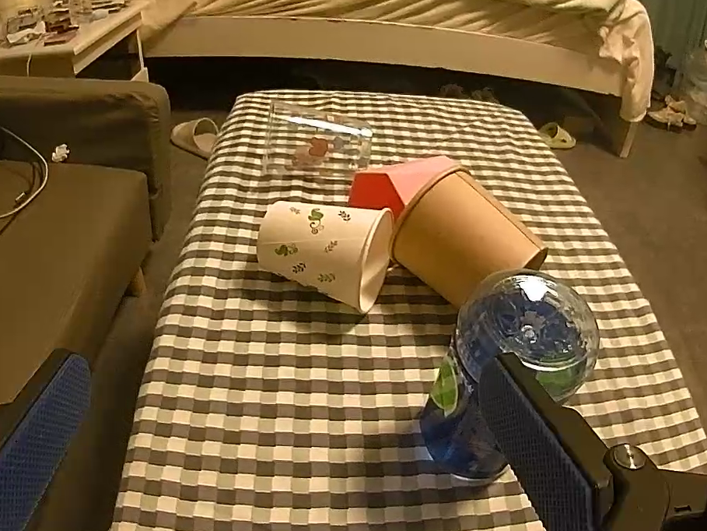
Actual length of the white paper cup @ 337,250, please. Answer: Looks like 3.8 in.
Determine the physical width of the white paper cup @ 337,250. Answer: 2.2 in or so.
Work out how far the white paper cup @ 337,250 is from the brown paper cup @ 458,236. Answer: I get 3.2 in.
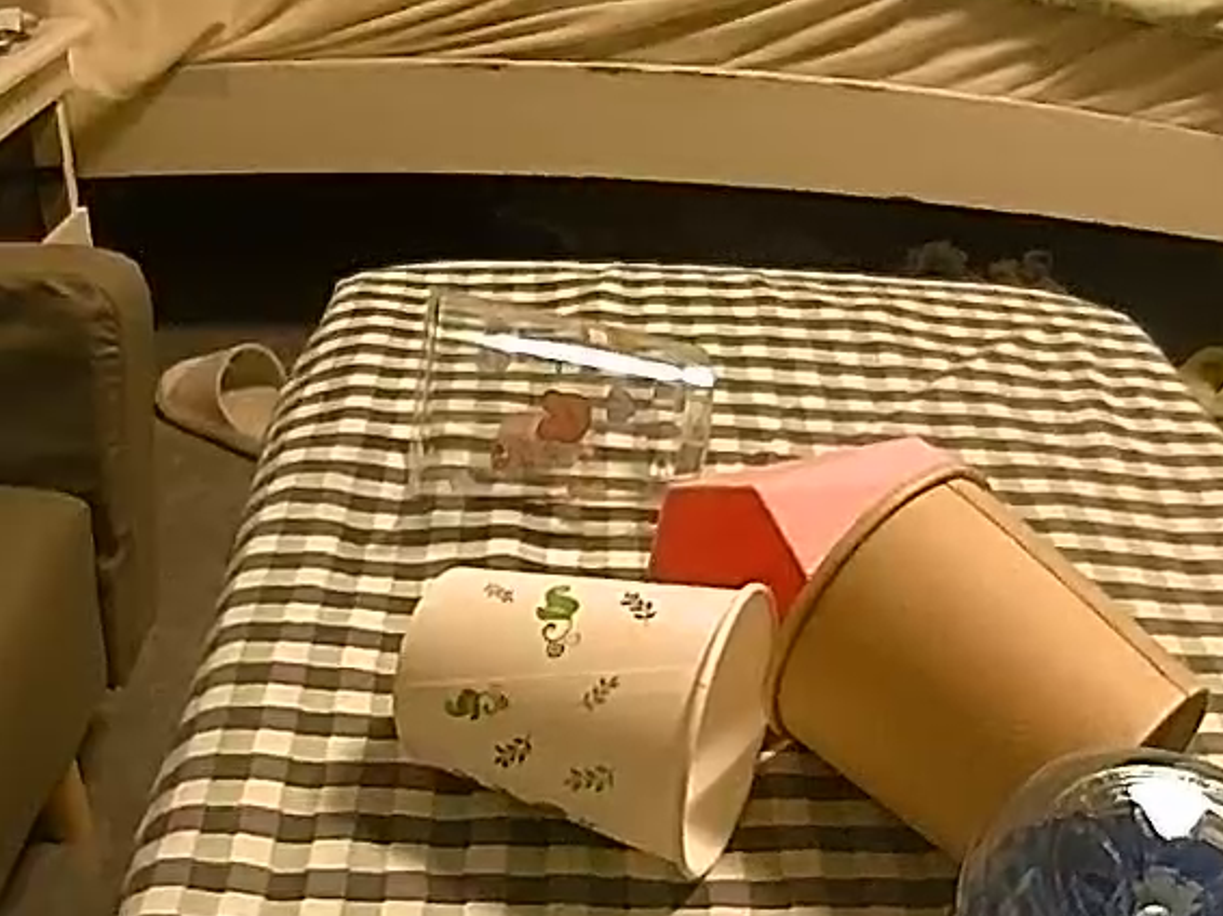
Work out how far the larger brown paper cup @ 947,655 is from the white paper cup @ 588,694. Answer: I get 3.4 in.
